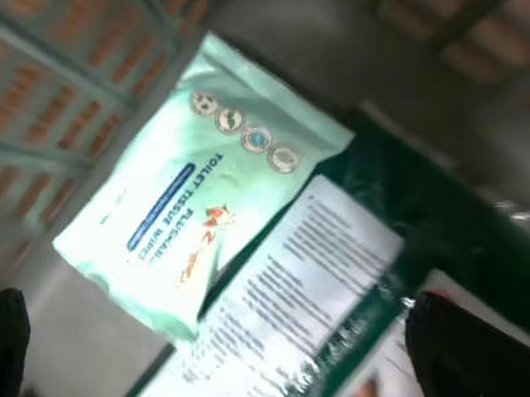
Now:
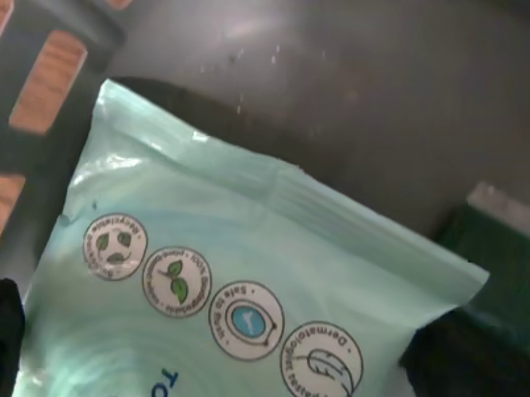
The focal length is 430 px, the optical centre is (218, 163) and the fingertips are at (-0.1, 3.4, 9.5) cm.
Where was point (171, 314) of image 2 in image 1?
[225, 132]
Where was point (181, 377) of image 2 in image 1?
[224, 157]
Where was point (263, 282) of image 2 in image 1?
[265, 125]
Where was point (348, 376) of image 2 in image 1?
[293, 163]
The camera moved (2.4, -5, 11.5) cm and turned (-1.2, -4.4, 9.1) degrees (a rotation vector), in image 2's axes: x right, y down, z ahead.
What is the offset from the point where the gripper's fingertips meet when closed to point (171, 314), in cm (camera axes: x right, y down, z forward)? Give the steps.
In image 1: (225, 132)
Lens distortion: small
Corrected for the turn = (225, 132) rotated by (1.2, 4.4, -9.1) degrees = (252, 119)
Shift in y = 119 - 314 = -195 px
Pixels from centre = 119 - 163 = -44 px
Depth = (focal length * move down - pixels from centre * move ahead) / shift = (430 * (-5) - (-44) * 11.5) / (-195) = (-2150 - (-506)) / (-195) = -1644 / (-195) = 8.4 cm
Right of the camera = (x - centre x) * depth / focal length = (171 - 218) * 8.4 / 430 = -0.9 cm
Down from the camera = (y - centre y) * depth / focal length = (314 - 163) * 8.4 / 430 = 2.9 cm
From the fingertips = (right, down, depth) - fingertips = (-0.9, 2.9, 8.4) - (-0.1, 3.4, 9.5) = (-0.8, -0.5, -1.1) cm
Would the fingertips close on that exact spot? yes
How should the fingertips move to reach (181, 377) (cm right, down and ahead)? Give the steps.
In image 1: (224, 157)
Lens distortion: small
Corrected for the turn = (224, 157) rotated by (1.2, 4.4, -9.1) degrees = (255, 144)
Shift in y = 144 - 377 = -233 px
Pixels from centre = 144 - 163 = -19 px
Depth = (focal length * move down - pixels from centre * move ahead) / shift = (430 * (-5) - (-19) * 11.5) / (-233) = (-2150 - (-218.5)) / (-233) = -1931.5 / (-233) = 8.3 cm
Right of the camera = (x - centre x) * depth / focal length = (181 - 218) * 8.3 / 430 = -0.7 cm
Down from the camera = (y - centre y) * depth / focal length = (377 - 163) * 8.3 / 430 = 4.1 cm
From the fingertips = (right, down, depth) - fingertips = (-0.7, 4.1, 8.3) - (-0.1, 3.4, 9.5) = (-0.6, 0.7, -1.2) cm
Would the fingertips close on that exact spot? yes
